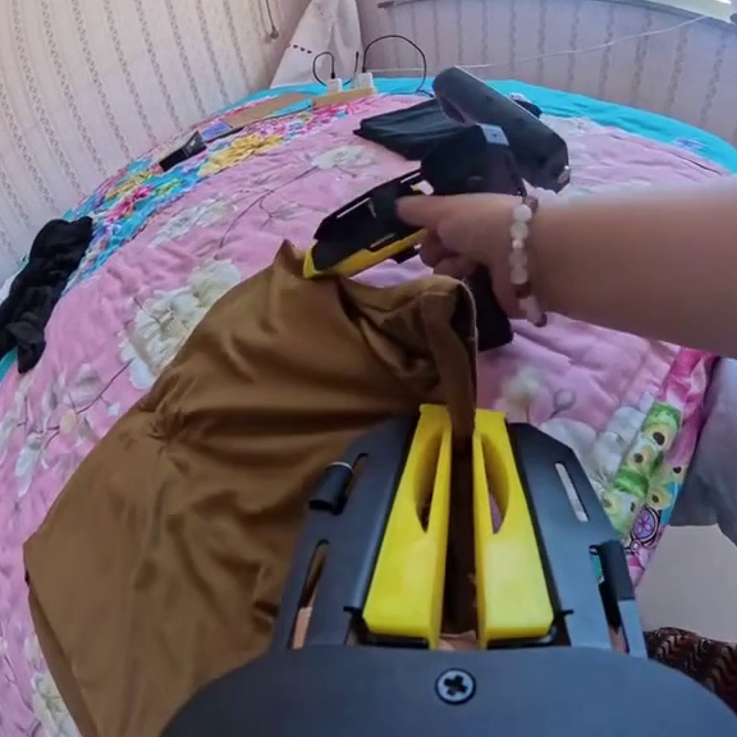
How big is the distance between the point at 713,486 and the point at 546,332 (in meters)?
0.23

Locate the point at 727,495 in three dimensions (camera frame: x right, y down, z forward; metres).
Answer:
(0.311, 0.110, 0.195)

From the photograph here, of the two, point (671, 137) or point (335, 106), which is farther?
point (335, 106)

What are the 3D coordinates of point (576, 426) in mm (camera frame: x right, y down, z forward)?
(144, 40, 220)

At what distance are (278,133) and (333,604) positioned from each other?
1.11 m

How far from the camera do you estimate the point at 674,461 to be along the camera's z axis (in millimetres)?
233

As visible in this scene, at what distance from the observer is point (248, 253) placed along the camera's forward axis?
461 millimetres

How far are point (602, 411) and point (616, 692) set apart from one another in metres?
0.24

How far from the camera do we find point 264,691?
0.04 metres

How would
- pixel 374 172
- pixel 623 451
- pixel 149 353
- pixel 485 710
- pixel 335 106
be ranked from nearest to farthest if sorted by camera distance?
1. pixel 485 710
2. pixel 623 451
3. pixel 149 353
4. pixel 374 172
5. pixel 335 106

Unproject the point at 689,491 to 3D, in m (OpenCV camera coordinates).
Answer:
(0.323, 0.125, 0.253)

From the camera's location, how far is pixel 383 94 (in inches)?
36.65

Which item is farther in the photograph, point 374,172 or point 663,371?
point 374,172

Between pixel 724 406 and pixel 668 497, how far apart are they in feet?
0.33

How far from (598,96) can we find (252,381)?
1.67 metres

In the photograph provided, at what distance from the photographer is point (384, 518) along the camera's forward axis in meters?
0.08

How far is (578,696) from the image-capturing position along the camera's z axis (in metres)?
0.03

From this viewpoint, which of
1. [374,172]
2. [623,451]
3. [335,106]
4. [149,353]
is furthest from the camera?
[335,106]

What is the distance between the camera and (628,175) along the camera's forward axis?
1.302 feet

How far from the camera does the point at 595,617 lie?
0.154 ft

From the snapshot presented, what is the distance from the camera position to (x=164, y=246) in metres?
0.56

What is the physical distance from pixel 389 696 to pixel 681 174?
27.33 inches

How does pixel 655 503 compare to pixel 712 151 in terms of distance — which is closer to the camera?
pixel 655 503
